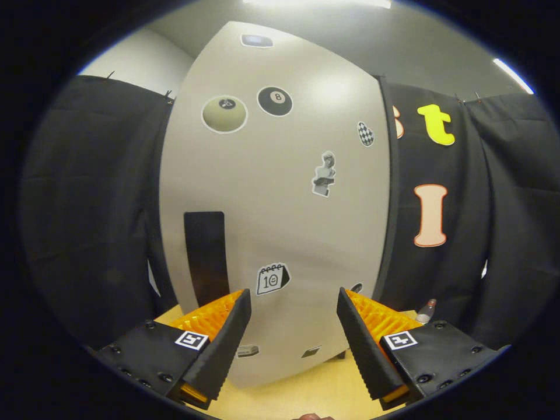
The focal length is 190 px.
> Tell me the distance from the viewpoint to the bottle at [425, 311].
43.9 centimeters
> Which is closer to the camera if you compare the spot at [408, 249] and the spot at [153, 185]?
The spot at [408, 249]
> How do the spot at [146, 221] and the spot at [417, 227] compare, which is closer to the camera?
The spot at [417, 227]
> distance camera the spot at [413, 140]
65.7 centimeters
